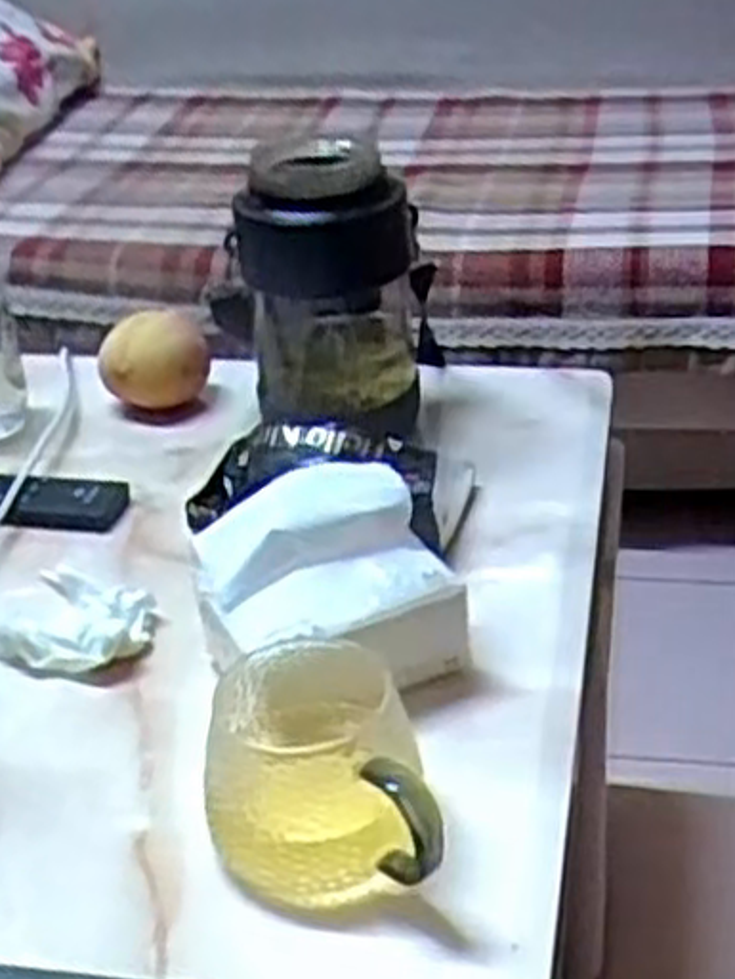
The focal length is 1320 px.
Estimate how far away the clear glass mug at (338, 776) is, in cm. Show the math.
Endpoints: (319, 639), (319, 913)
Physical size ≈ 12.2 cm
Size in pixels = 913 - 639 = 274 px
Distance = focal length × physical size / size in pixels = 1320 × 12.2 / 274 = 58.8 cm
